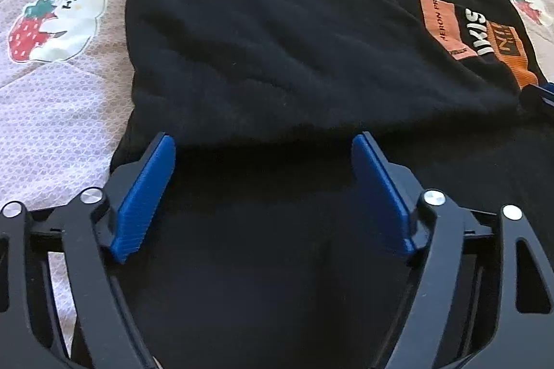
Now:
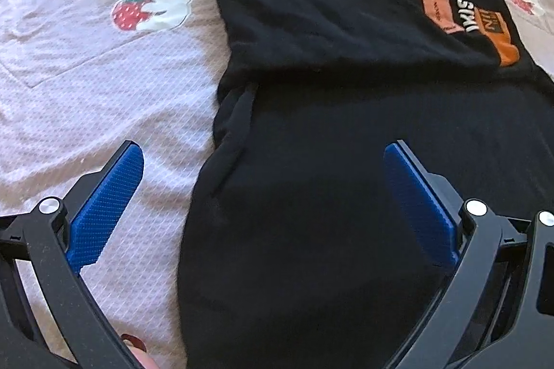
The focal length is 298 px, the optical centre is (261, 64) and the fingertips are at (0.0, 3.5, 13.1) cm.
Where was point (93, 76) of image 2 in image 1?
out of view
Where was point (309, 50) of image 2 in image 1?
[249, 112]
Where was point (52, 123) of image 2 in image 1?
out of view
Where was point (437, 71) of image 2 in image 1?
[449, 129]
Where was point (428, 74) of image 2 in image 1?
[437, 136]
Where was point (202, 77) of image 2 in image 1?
[97, 140]
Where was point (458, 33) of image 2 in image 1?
[470, 59]
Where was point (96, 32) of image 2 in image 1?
out of view
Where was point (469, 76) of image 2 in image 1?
[486, 127]
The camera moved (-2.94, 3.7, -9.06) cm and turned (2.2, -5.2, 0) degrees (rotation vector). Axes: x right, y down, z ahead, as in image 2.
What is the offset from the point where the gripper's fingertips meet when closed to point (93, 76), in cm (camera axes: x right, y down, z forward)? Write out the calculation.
In image 1: out of view, so can't triangulate
Depth ≈ 22.9 cm
Right of the camera ≈ -14.5 cm
Down from the camera ≈ 1.0 cm
From the fingertips = (right, down, depth) − fingertips = (-14.5, 1.0, 22.9) − (0.0, 3.5, 13.1) = (-14.5, -2.5, 9.8) cm
Between the fingers? no
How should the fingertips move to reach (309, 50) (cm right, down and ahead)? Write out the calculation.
In image 1: (249, 112)
Lens distortion: small
Corrected for the turn = (249, 112) rotated by (-2.2, 5.2, 0) degrees = (276, 124)
Shift in y = 124 − 50 = 74 px
Pixels from centre = 124 − 64 = 60 px
Depth = (focal length × move down − pixels from centre × move ahead) / shift = (298 × 3.7 − 60 × (-9.06)) / 74 = (1102.6 − (-543.6)) / 74 = 1646.2 / 74 = 22.2 cm
Right of the camera = (x − centre x) × depth / focal length = (309 − 261) × 22.2 / 298 = 3.6 cm
Down from the camera = (y − centre y) × depth / focal length = (50 − 64) × 22.2 / 298 = -1.0 cm
From the fingertips = (right, down, depth) − fingertips = (3.6, -1.0, 22.2) − (0.0, 3.5, 13.1) = (3.6, -4.5, 9.1) cm
Between the fingers? no
